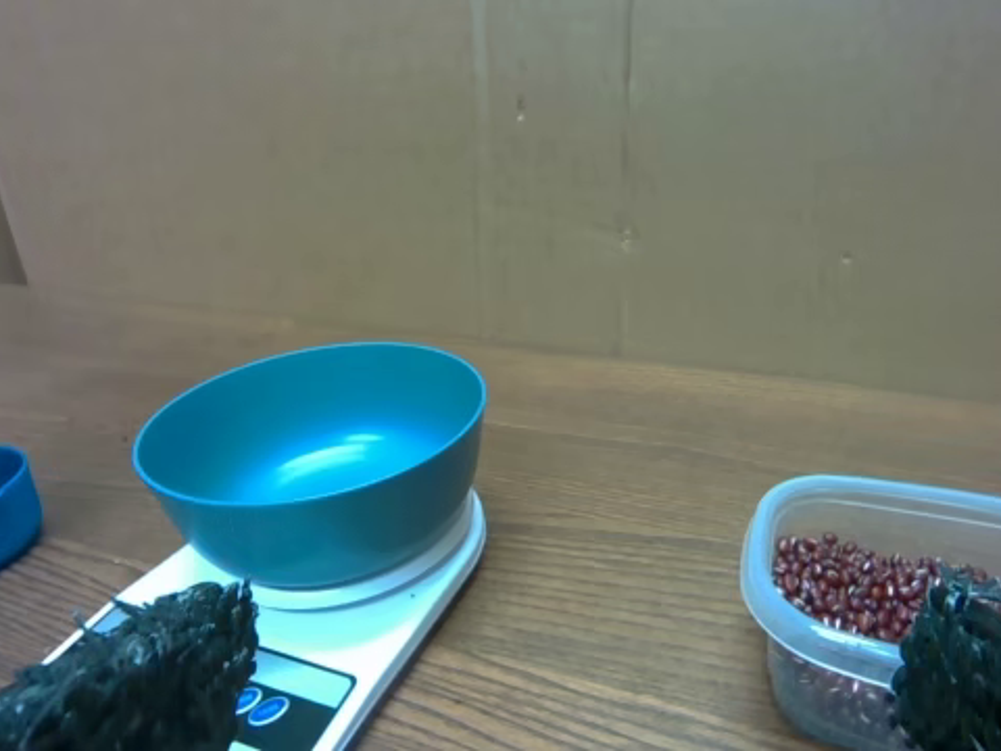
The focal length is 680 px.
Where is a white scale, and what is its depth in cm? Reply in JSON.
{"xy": [340, 635], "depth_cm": 31.2}
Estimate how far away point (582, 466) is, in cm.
48.6
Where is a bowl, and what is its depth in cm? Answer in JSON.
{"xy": [309, 457], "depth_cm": 40.7}
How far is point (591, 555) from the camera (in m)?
0.395
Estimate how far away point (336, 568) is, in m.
0.299
